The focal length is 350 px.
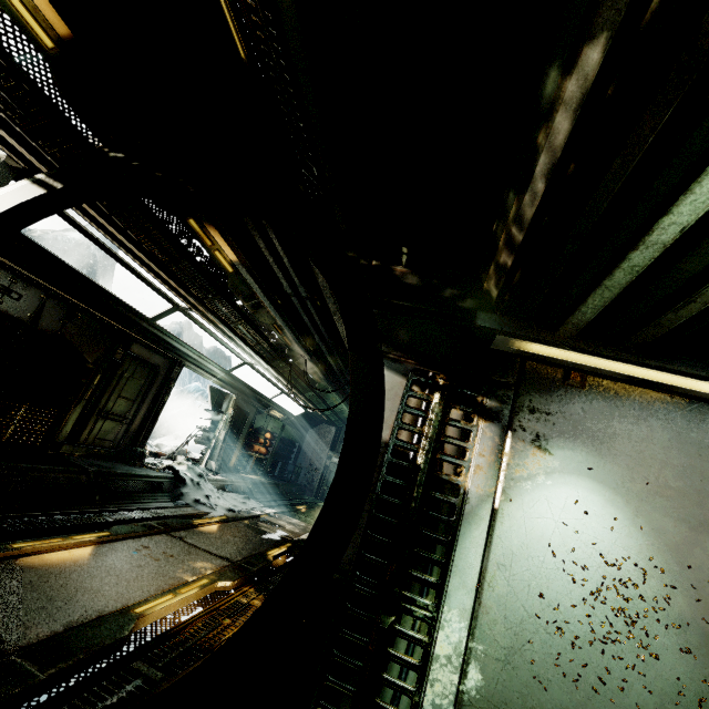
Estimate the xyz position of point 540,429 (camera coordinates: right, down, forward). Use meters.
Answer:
(1.26, 0.51, 2.40)

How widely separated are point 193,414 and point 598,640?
27.1 meters

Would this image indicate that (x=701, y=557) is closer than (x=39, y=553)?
Yes

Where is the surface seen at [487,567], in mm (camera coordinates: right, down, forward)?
(815, 1302, 2164)

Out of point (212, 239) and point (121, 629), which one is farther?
point (212, 239)

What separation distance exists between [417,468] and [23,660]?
3.08m

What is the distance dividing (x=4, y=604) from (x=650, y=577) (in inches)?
193

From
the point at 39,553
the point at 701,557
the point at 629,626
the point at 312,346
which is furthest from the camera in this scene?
the point at 312,346

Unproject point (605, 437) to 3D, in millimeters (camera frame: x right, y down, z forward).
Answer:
(1649, 542, 2330)

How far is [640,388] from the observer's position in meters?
2.41

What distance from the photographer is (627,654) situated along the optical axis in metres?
1.93

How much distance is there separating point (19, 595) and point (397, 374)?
3.99 m

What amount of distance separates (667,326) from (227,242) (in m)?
5.75

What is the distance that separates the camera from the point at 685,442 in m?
2.25

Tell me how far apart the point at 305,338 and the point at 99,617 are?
6.23 meters

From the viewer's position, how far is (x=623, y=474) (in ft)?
7.34

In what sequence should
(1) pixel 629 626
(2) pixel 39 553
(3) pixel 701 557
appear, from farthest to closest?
(2) pixel 39 553 → (3) pixel 701 557 → (1) pixel 629 626

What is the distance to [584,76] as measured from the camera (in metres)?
1.23

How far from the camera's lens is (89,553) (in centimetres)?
447

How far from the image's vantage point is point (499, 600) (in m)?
2.10

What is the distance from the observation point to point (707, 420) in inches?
89.8

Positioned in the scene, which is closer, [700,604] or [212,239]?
[700,604]

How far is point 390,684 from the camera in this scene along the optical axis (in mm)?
2031
